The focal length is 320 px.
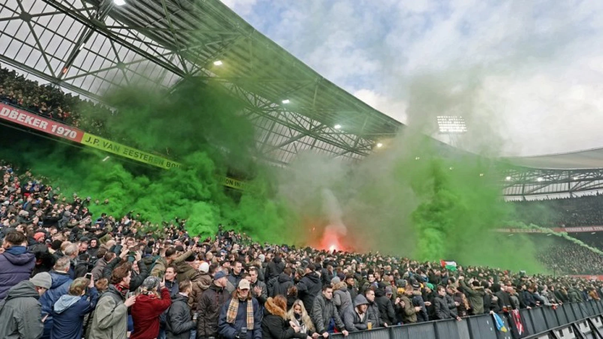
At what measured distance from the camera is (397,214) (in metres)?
25.2

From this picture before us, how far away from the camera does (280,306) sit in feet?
12.2

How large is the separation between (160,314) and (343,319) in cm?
263

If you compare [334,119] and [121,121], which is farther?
[334,119]

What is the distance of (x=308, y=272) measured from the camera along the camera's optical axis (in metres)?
5.33

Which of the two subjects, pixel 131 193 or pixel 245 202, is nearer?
pixel 131 193

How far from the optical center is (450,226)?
21.6 m

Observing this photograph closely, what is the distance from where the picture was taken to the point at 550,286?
1179cm

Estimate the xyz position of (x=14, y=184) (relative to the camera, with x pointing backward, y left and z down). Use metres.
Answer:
(-11.80, 10.68, 0.54)

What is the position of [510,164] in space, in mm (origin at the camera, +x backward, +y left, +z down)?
(-32094, -21182, -554)

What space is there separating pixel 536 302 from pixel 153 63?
23438 mm

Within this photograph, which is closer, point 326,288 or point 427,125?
point 326,288

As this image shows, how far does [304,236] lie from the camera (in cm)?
2536

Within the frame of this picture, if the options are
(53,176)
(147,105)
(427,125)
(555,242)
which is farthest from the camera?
(555,242)

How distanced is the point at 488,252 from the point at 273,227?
17.6 m

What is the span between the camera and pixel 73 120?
16.9m

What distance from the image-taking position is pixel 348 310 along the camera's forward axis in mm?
4750

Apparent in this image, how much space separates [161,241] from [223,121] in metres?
13.6

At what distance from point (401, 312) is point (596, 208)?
45246 millimetres

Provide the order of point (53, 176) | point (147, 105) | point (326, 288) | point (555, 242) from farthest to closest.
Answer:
point (555, 242) > point (147, 105) > point (53, 176) > point (326, 288)

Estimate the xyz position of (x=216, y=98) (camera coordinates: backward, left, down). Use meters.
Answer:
(-21.88, 5.85, -4.91)

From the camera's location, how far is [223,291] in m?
3.95

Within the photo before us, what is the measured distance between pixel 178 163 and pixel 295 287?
17097 mm
